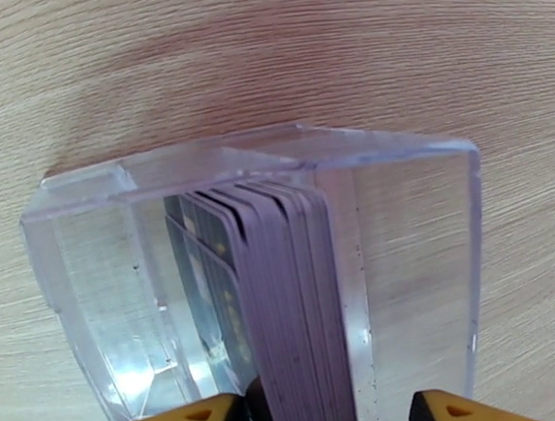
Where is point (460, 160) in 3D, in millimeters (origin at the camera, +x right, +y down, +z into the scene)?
(66, -19, 138)

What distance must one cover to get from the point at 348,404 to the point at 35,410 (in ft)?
0.51

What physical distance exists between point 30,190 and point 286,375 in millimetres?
108

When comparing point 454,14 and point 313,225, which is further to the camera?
point 454,14

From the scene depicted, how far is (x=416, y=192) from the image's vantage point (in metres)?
0.14

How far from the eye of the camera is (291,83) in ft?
0.41

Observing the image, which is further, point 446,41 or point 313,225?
point 446,41

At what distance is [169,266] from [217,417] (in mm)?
64

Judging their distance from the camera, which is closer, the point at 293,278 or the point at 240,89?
the point at 293,278

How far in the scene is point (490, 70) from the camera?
5.13 inches

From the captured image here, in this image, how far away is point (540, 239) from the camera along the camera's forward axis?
152 mm

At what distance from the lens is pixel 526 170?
0.468 ft

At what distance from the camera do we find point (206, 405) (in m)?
0.08

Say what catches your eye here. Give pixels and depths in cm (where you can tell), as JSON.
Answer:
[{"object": "clear case", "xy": [413, 225]}, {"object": "cards", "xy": [297, 293], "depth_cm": 7.3}]

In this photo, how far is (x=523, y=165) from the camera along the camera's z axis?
142 mm

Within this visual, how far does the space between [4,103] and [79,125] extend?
34mm

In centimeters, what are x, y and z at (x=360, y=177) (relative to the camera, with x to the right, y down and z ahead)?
(2.8, -1.1, 13.5)

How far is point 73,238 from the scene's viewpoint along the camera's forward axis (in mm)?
126
